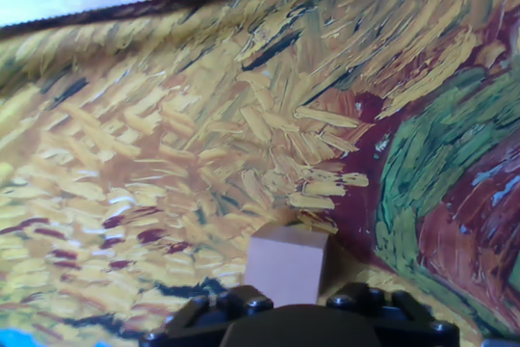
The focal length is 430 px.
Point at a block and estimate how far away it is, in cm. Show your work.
Pixel: (286, 258)
Edge pixels: (247, 261), (320, 273)
Size in pixels = √((320 − 247)² + (273 − 261)²) = 74 px
Actual size ≈ 5.8 cm
Depth = focal length × actual size / size in pixels = 430 × 5.8 / 74 = 33.7 cm
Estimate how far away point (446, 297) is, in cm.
38.2
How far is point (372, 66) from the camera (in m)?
0.384
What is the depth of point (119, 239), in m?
0.417
